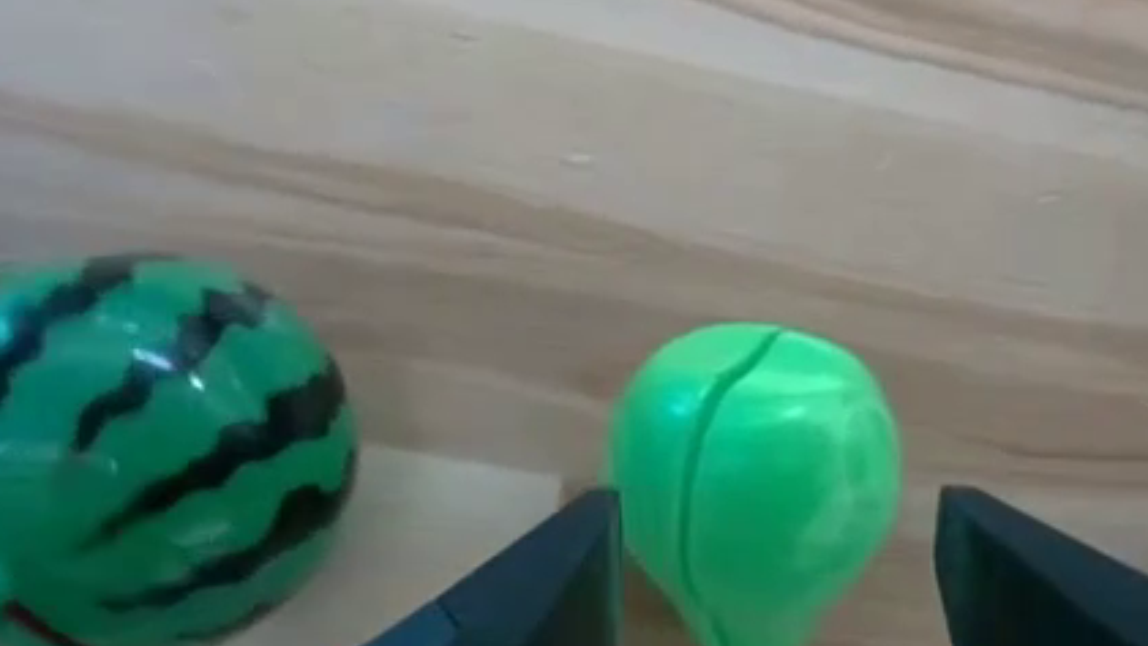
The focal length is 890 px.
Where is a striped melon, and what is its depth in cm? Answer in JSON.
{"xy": [94, 459], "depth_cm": 11.6}
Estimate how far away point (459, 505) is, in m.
0.170
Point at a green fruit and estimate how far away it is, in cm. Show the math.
Pixel: (759, 494)
Endpoints: (658, 587), (846, 350)
Apparent span = √((846 − 658)² + (587 − 350)²) = 303 px
Physical span ≈ 4.9 cm
Distance = focal length × physical span / apparent span = 890 × 4.9 / 303 = 14.4 cm
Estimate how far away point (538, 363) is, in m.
0.175
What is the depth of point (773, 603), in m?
0.139
